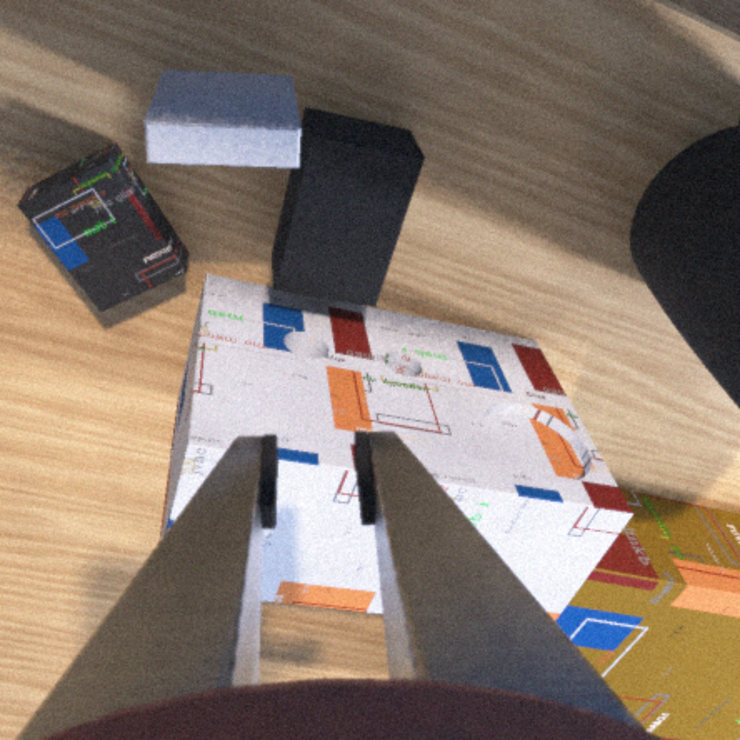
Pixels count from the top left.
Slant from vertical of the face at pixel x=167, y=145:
90°
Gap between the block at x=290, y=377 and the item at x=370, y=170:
15 mm
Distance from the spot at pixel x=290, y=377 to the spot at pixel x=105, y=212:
91 mm
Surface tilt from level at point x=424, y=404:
90°
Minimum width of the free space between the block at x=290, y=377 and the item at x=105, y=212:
12 mm
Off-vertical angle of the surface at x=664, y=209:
5°
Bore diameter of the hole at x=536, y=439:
43 mm
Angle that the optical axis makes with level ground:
52°
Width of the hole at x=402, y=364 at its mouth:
16 mm
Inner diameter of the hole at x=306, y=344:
18 mm
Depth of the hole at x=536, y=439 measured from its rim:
5 mm
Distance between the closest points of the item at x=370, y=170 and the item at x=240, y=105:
5 mm
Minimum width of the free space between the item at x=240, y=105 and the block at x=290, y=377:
70 mm
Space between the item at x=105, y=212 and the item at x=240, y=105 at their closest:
24 mm
